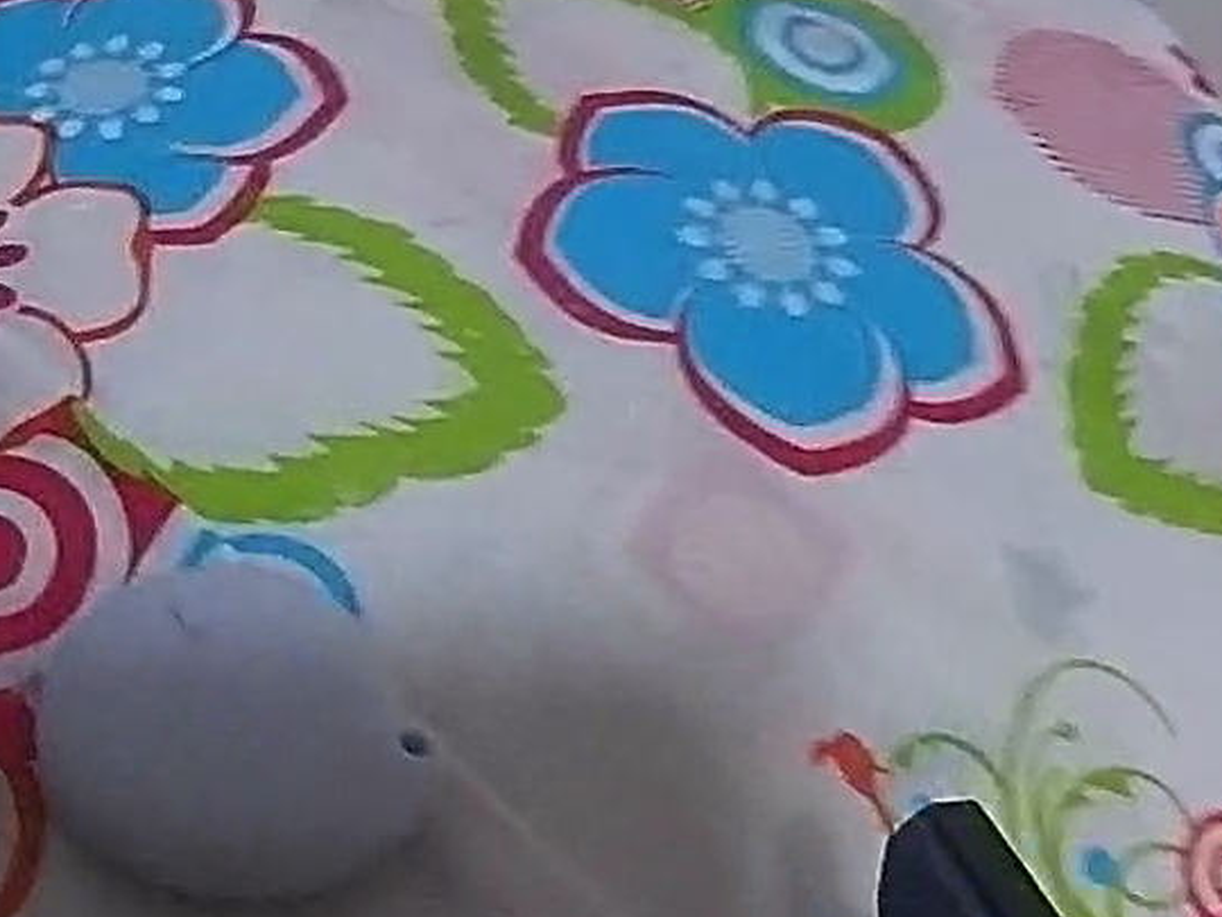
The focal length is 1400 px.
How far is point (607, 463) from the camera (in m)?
0.184
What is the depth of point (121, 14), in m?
0.243
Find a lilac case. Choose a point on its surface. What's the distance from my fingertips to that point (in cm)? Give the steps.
Where the fingertips would meet: at (423, 832), depth ≈ 12.9 cm
Lilac case: at (234, 746), depth ≈ 14.4 cm
Ahead = object depth - fingertip depth = 14.4 - 12.9 = 1.5 cm
Right of the fingertips ≈ -2.0 cm
Down from the fingertips ≈ -0.5 cm
Straight-line distance = sqrt(ahead^2 + right^2 + down^2) = sqrt(1.5^2 + (-2.0)^2 + (-0.5)^2) = 2.5 cm
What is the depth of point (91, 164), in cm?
21.5
